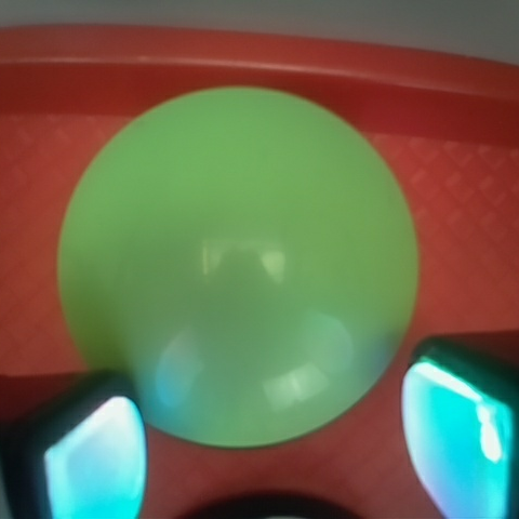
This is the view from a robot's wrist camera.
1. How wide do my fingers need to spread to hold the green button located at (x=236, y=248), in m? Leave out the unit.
0.07
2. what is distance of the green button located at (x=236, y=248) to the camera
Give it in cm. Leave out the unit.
7
